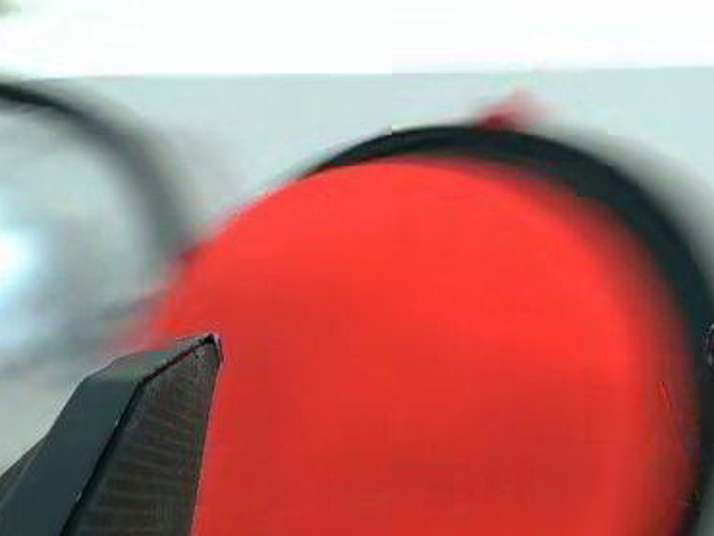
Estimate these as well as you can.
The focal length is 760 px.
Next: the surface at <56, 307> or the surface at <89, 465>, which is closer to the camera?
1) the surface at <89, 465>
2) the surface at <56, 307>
1) the surface at <89, 465>

